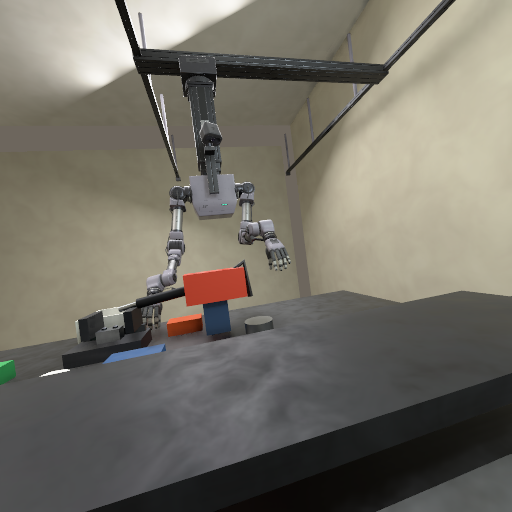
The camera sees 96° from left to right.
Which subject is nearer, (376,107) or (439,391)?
(439,391)

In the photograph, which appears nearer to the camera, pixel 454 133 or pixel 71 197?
pixel 454 133

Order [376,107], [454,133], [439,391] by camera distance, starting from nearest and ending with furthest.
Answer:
[439,391] → [454,133] → [376,107]

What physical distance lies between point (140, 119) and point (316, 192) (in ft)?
9.260

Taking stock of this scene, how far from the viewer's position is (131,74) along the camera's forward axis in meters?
2.581

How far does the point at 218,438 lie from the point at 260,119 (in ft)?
14.115

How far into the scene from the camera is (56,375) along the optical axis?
1.218ft

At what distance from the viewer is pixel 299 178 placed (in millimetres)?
3964

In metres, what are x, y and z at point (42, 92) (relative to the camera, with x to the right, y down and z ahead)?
(-2.488, -1.906, 2.673)

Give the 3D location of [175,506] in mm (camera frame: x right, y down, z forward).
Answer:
(-58, 179, 164)

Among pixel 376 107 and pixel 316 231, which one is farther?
pixel 316 231

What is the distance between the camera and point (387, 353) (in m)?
0.308

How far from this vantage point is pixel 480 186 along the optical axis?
1460 mm

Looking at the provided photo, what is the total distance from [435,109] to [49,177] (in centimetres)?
531.6

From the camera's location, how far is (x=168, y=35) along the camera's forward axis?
2194mm

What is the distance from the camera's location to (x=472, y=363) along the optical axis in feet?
0.857

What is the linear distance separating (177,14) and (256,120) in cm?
189.9

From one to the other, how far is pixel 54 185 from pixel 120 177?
1.041 meters

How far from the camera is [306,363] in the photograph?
0.308 m

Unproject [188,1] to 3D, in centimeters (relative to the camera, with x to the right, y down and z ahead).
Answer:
(-56.8, -214.1, 192.9)

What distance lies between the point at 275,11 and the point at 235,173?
263.0 cm

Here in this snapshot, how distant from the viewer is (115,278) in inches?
161.14

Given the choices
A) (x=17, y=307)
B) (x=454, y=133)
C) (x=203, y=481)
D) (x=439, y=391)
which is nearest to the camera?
(x=203, y=481)
